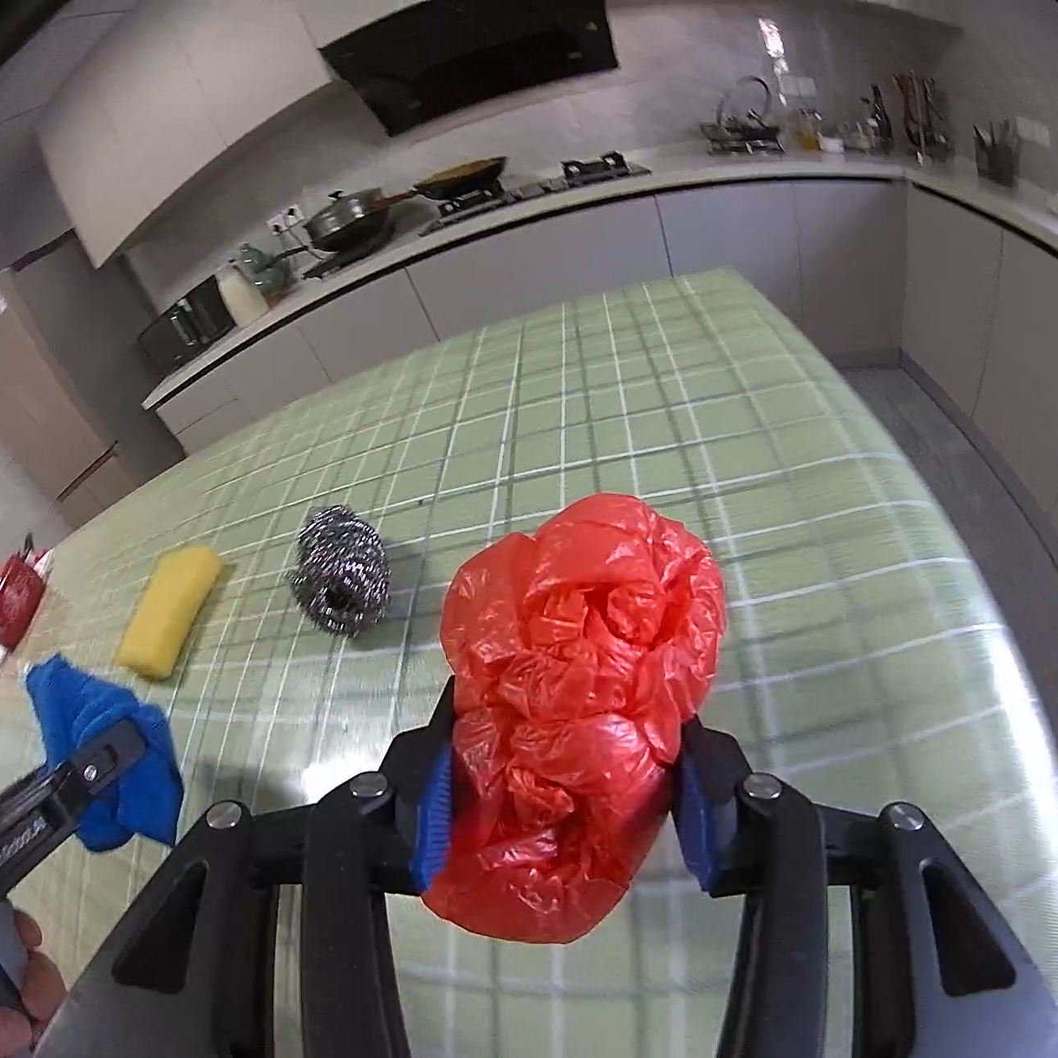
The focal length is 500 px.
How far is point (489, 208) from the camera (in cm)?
122.9
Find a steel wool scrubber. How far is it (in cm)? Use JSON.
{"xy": [341, 578], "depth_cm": 19.7}
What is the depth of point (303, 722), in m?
0.199
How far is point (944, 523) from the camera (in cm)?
17.4
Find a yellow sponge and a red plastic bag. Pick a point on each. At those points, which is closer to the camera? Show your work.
Yellow sponge: at (182, 578), depth ≈ 27.2 cm
Red plastic bag: at (580, 637), depth ≈ 9.0 cm
Compare the depths: 9.0 < 27.2
Answer: red plastic bag
